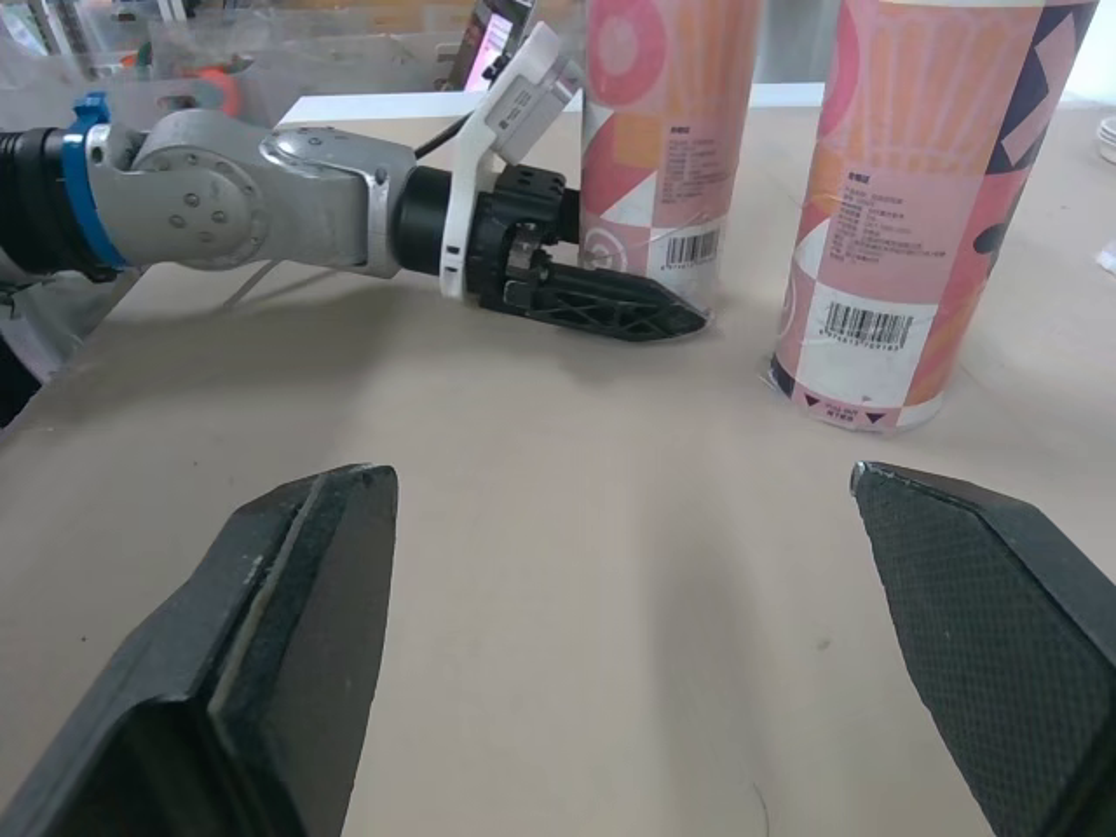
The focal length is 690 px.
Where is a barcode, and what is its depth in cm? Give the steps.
Pixel: (877, 330)
Opposite edges: (826, 320), (907, 334)
Apparent size = √((907 - 826)² + (334 - 320)²) = 82 px
Actual size ≈ 2.6 cm
Depth = focal length × actual size / apparent size = 690 × 2.6 / 82 = 21.9 cm
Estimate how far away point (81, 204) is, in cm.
27.2
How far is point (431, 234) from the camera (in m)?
0.294
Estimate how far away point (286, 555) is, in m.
0.067
